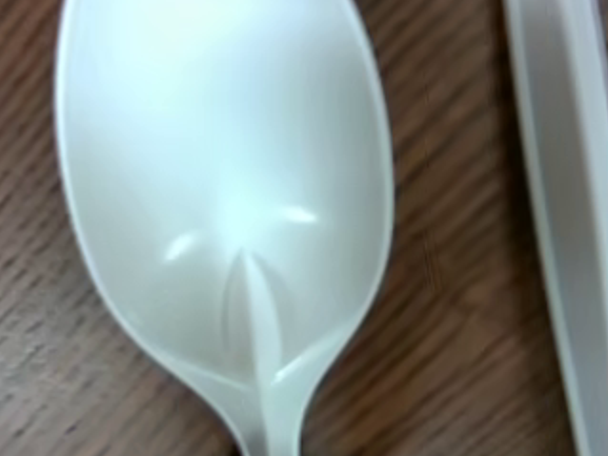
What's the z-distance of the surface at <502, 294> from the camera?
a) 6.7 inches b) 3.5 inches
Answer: b
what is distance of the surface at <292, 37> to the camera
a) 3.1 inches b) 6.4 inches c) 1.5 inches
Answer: a
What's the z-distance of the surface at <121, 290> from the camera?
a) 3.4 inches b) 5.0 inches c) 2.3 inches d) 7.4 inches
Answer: a
